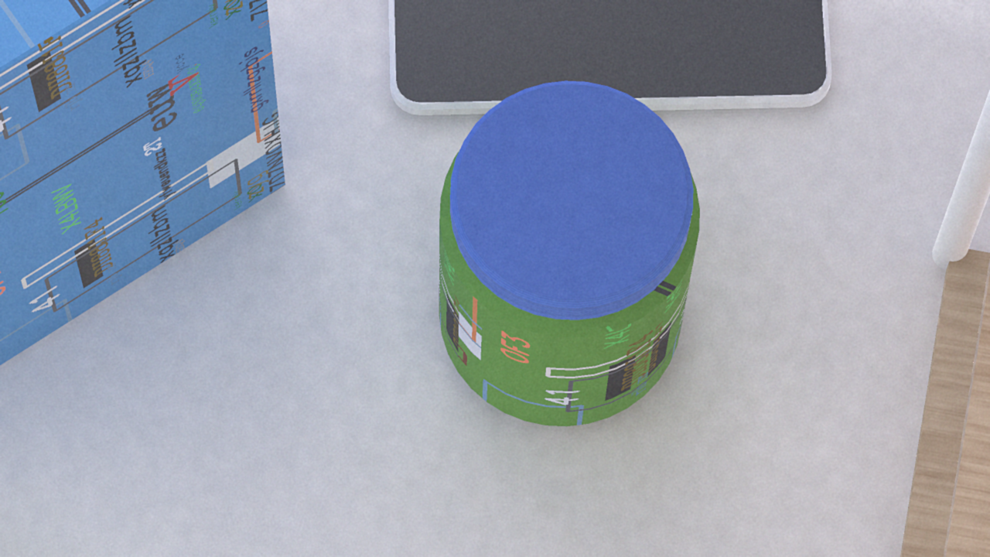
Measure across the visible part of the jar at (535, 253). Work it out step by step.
Real size: about 7.9 cm
Edge pixels: (439, 253), (694, 253)
Apparent size = 694 - 439 = 255 px
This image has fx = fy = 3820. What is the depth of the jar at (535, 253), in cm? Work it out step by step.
Depth = focal length * real size / apparent size = 3820 * 7.9 / 255 = 118.3 cm
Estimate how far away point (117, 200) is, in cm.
121.2
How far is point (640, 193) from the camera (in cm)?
117.2
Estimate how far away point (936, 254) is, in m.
1.284
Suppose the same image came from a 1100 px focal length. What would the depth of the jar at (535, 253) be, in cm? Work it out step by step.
Depth = focal length * real size / apparent size = 1100 * 7.9 / 255 = 34.1 cm
